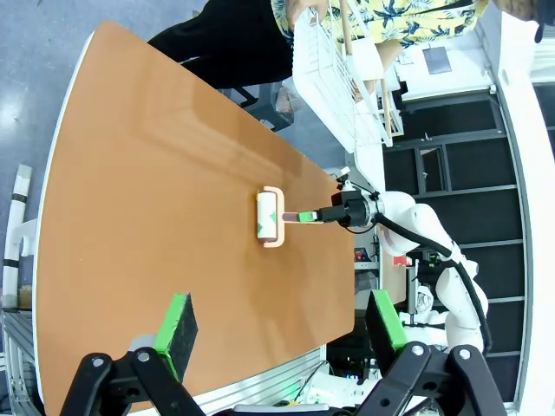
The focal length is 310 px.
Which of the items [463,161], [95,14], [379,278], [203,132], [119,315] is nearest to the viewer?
[119,315]

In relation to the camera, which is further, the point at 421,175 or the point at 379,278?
the point at 421,175

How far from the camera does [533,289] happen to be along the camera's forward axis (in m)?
2.839

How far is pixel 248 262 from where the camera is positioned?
25.88 inches

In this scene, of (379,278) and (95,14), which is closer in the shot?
(95,14)

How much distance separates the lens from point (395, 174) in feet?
14.561

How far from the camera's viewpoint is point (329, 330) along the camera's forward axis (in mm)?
1012

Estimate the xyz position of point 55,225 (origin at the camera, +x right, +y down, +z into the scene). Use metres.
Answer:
(-0.267, 0.016, 0.312)

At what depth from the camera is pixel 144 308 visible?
41.7cm

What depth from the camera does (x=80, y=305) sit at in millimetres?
329

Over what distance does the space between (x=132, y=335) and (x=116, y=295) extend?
66 mm

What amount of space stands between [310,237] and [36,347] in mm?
772

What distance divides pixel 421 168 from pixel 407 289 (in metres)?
2.127

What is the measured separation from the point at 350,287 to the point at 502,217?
11.529 ft

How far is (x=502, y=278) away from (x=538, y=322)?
0.814 meters

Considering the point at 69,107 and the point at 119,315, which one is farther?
the point at 119,315

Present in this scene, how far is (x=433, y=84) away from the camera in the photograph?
3.990 meters

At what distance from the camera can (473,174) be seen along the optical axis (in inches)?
148.53

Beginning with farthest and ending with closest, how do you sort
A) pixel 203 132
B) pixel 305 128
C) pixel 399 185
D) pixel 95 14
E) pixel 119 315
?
pixel 399 185, pixel 305 128, pixel 95 14, pixel 203 132, pixel 119 315

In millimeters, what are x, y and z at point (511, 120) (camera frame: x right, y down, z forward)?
(3178, -1247, 3304)

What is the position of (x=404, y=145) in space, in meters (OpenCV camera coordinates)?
(1.918, -1.018, 4.409)

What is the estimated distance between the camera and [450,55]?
381.2 centimetres

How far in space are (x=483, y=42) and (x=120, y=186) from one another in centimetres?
497.9
